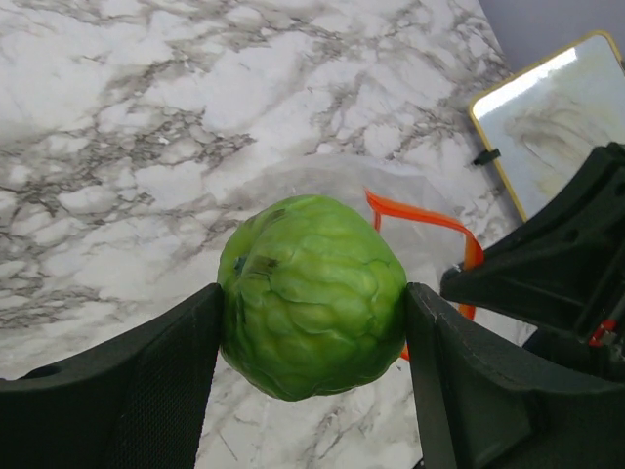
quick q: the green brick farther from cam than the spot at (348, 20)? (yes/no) not found
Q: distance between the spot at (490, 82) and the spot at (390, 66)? approximately 22.9 centimeters
